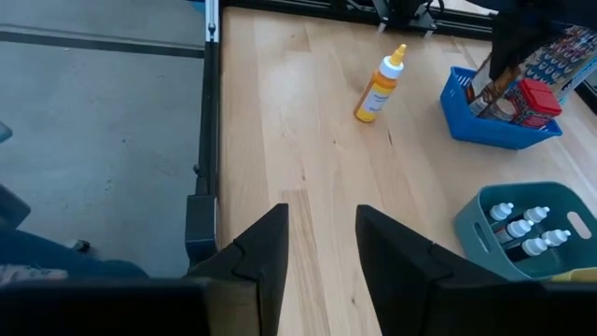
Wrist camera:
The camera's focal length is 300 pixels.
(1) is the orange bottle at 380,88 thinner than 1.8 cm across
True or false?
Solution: False.
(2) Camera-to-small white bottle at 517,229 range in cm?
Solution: 35.0 cm.
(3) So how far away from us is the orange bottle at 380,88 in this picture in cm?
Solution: 39.2 cm.
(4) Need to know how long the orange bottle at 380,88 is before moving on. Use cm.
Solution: 11.6 cm.
